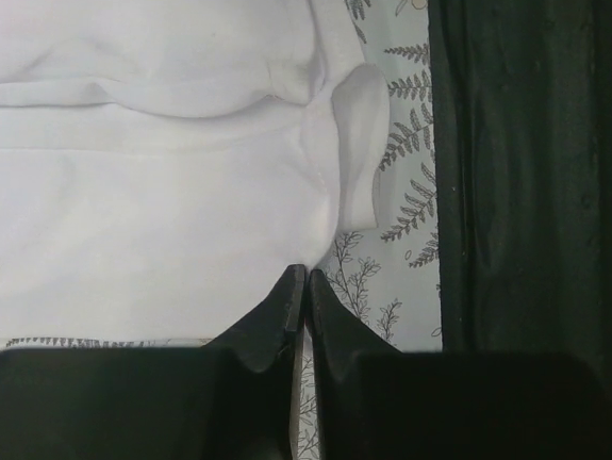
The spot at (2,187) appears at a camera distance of 0.222 m.
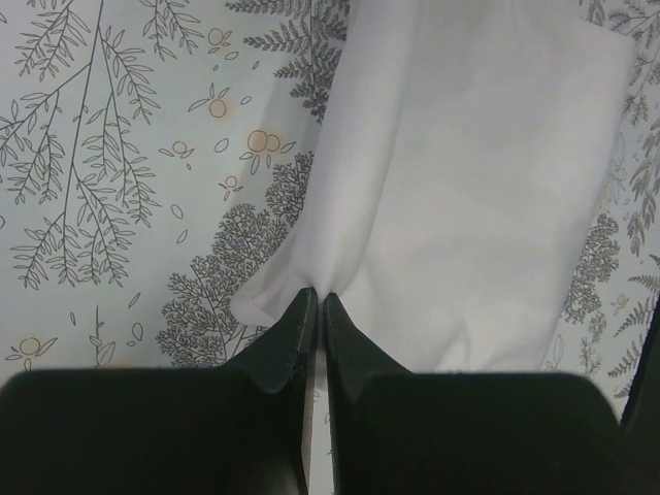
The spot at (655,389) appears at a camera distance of 0.316 m.
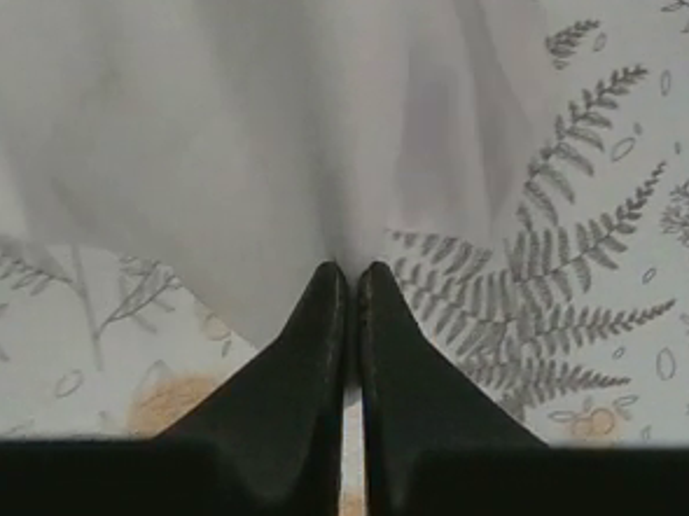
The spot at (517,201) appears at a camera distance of 0.268 m.
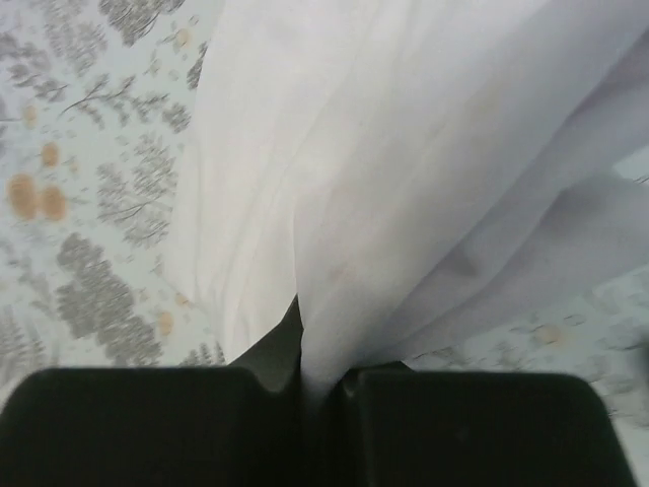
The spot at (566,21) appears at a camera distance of 0.153 m.
